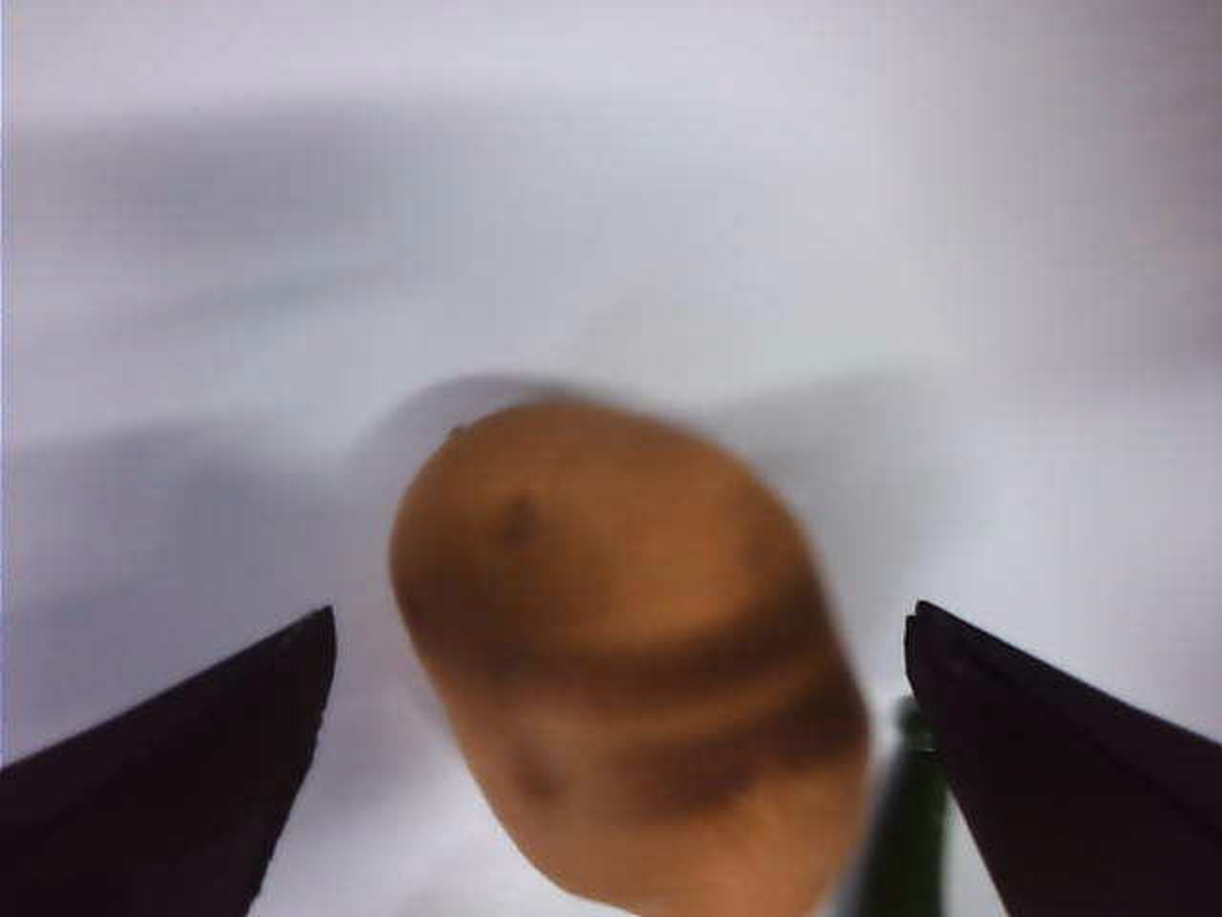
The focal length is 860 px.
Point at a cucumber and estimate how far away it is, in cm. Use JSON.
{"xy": [907, 822], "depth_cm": 10.1}
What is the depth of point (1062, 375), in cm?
21.8
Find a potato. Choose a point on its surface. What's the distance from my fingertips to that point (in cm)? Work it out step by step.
Where the fingertips would meet: at (625, 635), depth ≈ 13.3 cm
Potato: at (631, 660), depth ≈ 12.3 cm
Ahead = object depth − fingertip depth = 12.3 − 13.3 = -1.0 cm
Right of the fingertips ≈ 0.1 cm
Down from the fingertips ≈ 0.1 cm
Total distance = √(ahead² + right² + down²) = √((-1.0)² + 0.1² + 0.1²) = 1.0 cm
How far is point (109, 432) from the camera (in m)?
0.167
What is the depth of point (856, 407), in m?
0.204
